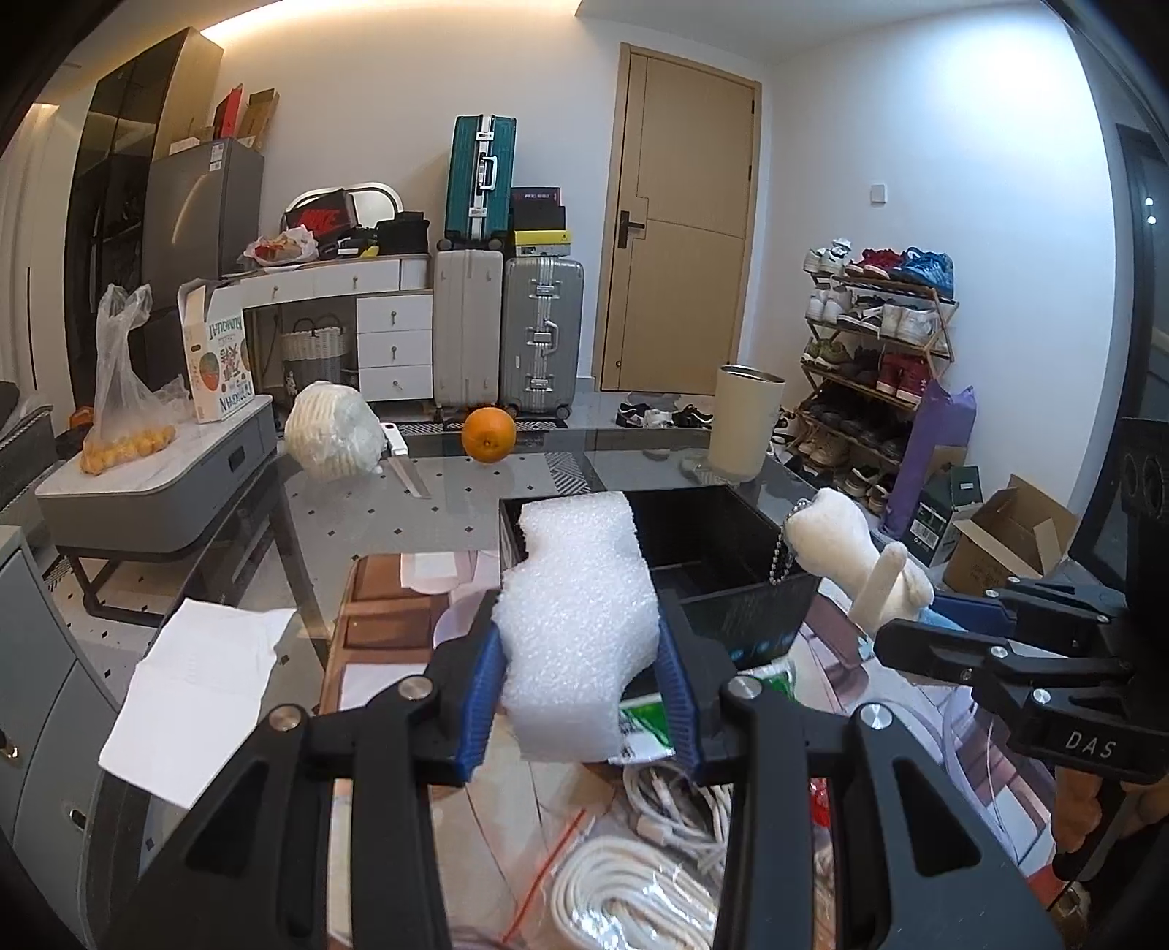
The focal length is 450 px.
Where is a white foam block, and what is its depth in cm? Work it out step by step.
Pixel: (578, 608)
Edge pixels: (502, 637), (657, 621)
Size in pixels = √((657 − 502)² + (637 − 621)²) = 156 px
True size ≈ 3.8 cm
Distance = focal length × true size ÷ size in pixels = 450 × 3.8 ÷ 156 = 11.0 cm
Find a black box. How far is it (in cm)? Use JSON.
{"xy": [708, 549], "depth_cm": 35.4}
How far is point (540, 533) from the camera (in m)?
0.137
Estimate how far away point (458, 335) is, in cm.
182.2
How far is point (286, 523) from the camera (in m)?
0.362
